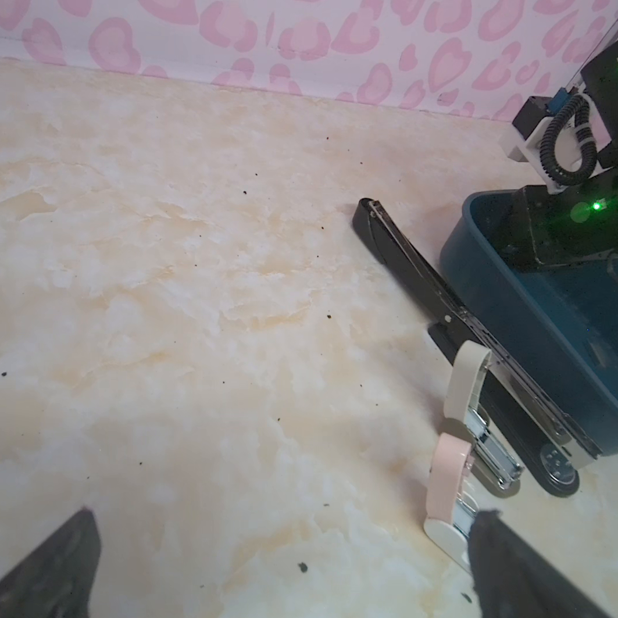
where is the tray at (522, 324) relative to the pink stapler at (449, 475) in camera left/right, up/down, forward/back terms?
10.5 cm to the right, 7.4 cm up and 10.5 cm forward
Determine if the long black stapler at (401, 251) sits right or left of the tray at (522, 324) in the picture.
left
depth relative to the camera, the pink stapler at (449, 475) vs the long black stapler at (401, 251): farther or closer?
closer
Say whether the pink stapler at (449, 475) appears up or down from the long black stapler at (401, 251) in the image.
down
